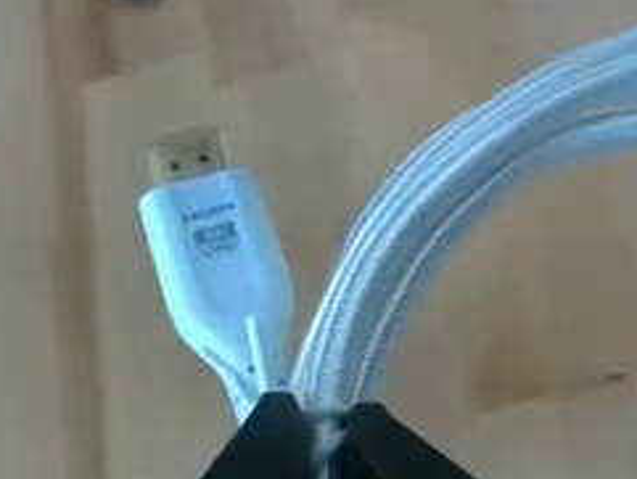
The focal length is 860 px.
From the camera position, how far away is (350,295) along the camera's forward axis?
0.389 ft

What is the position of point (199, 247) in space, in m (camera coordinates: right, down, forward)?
(-0.019, 0.001, 0.133)

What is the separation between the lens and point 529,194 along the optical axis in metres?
0.224

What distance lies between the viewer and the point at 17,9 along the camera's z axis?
313mm

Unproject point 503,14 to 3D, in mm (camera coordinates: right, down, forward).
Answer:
(54, -66, 263)

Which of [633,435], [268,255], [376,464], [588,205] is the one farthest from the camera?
[588,205]

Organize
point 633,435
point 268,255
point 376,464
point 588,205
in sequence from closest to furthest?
point 376,464 → point 268,255 → point 633,435 → point 588,205

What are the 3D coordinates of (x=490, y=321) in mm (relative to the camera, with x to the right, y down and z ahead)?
(40, 20, 206)

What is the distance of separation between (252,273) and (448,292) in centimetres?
9.2

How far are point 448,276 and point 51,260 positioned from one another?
11.2 cm

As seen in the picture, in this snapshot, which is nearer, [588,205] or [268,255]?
[268,255]

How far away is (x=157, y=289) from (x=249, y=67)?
0.082 meters

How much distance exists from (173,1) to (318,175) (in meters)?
0.099

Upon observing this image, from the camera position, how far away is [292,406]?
0.337 feet

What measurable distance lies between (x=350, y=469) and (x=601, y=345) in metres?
0.122

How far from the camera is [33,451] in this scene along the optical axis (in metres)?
0.207

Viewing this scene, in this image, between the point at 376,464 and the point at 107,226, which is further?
the point at 107,226

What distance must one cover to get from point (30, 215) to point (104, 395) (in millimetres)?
70

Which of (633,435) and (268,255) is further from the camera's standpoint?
(633,435)

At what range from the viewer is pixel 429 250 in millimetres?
126

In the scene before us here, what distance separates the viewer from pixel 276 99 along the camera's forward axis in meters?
0.261

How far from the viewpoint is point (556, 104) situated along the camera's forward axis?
0.440 feet

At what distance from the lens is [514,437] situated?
0.189 meters
